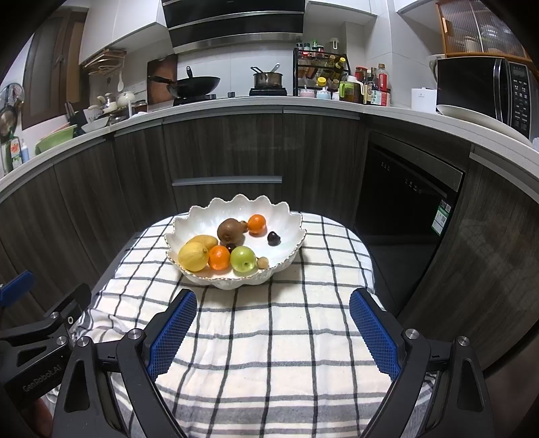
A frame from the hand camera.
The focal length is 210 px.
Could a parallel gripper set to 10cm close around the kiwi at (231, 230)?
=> yes
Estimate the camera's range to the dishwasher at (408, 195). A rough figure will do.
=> 55cm
